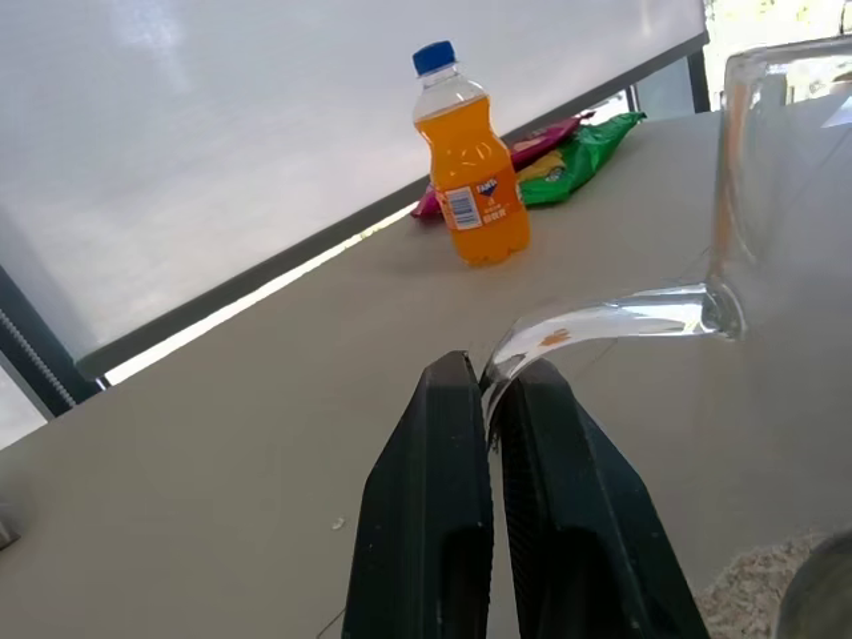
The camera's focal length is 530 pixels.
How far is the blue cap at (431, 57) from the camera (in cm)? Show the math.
Real size ~ 2.9 cm
Edge pixels: (414, 65), (453, 48)
Size in pixels = sqrt((453 - 414)**2 + (65 - 48)**2) = 43 px
Distance from the camera = focal length * real size / size in pixels = 530 * 2.9 / 43 = 35.7 cm
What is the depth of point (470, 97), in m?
0.371
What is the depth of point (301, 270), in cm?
73.2
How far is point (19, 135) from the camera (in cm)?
53.8
